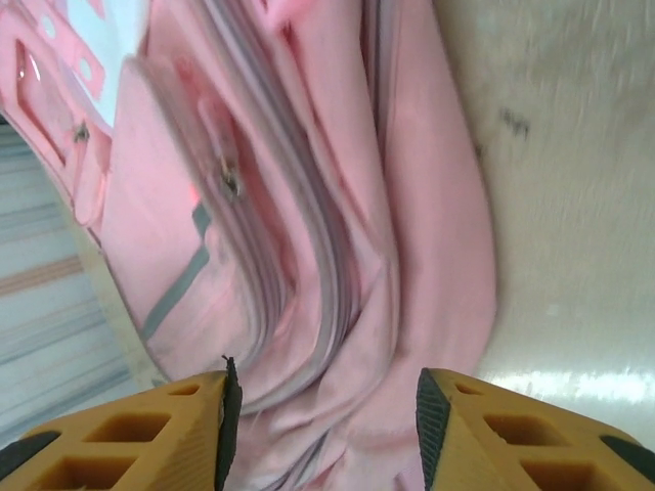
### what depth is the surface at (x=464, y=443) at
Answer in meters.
about 0.065 meters

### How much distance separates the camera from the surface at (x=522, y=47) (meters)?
about 0.132 meters

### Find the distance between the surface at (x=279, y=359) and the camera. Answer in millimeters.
about 180 millimeters

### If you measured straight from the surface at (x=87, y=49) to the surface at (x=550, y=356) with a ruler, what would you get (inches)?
about 10.9 inches

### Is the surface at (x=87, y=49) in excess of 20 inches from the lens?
no

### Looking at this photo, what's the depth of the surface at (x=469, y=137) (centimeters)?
about 14.6 centimeters

